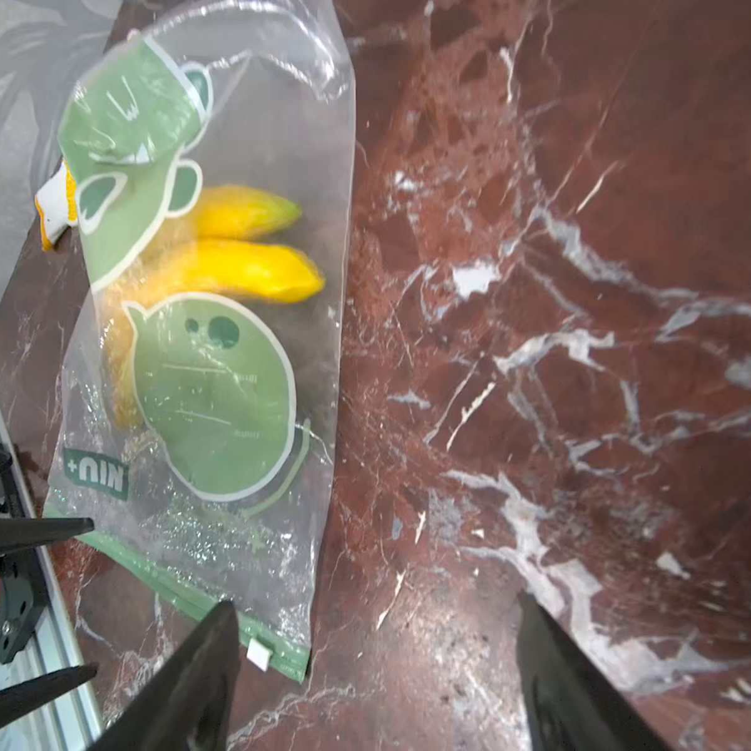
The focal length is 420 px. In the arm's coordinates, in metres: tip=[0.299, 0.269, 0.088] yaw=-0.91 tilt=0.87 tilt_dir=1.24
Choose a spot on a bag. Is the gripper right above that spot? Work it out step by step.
Bag: pixel (206, 134)
Going straight down, the gripper lands at: (490, 567)
Offset right in the image ≈ -0.117 m
Offset up in the image ≈ 0.190 m
Image right, in the arm's axes = (cos(yaw), sin(yaw)) = (cos(-0.91), sin(-0.91)) = (0.614, -0.790)
Image up, in the arm's axes = (-sin(yaw), cos(yaw)) = (0.790, 0.614)
Move = offset right × image right + offset up × image up = -0.117 × (0.614, -0.790) + 0.190 × (0.790, 0.614) = (0.078, 0.209) m
New position = tip + move = (0.299, 0.269) + (0.078, 0.209) = (0.377, 0.478) m
Distance to move = √(0.078² + 0.209²) = 0.223 m
Lined up (within 0.02 m)? 0.223 ≥ 0.02, so no
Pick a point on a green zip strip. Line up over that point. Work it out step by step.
Green zip strip: pixel (189, 598)
Going straight down, the gripper lands at: (490, 567)
Offset right in the image ≈ -0.176 m
Offset up in the image ≈ -0.033 m
Image right, in the arm's axes = (cos(yaw), sin(yaw)) = (cos(-0.91), sin(-0.91)) = (0.614, -0.790)
Image up, in the arm's axes = (-sin(yaw), cos(yaw)) = (0.790, 0.614)
Move = offset right × image right + offset up × image up = -0.176 × (0.614, -0.790) + (-0.033) × (0.790, 0.614) = (-0.134, 0.119) m
New position = tip + move = (0.299, 0.269) + (-0.134, 0.119) = (0.165, 0.388) m
Distance to move = √((-0.134)² + 0.119²) = 0.179 m
Lined up to begin with (within 0.02 m)? 0.179 ≥ 0.02, so no
